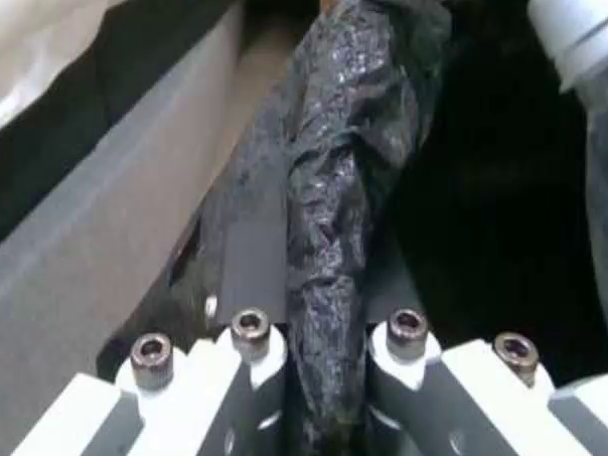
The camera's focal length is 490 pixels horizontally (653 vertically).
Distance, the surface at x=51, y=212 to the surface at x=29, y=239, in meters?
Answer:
About 0.034 m.
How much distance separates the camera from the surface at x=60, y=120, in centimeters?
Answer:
About 46.9 cm.
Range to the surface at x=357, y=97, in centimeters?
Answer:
About 11.3 cm.
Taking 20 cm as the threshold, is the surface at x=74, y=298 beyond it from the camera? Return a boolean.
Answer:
True
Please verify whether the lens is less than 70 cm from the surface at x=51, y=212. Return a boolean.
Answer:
True
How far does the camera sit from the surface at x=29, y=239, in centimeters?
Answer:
About 43.6 cm.
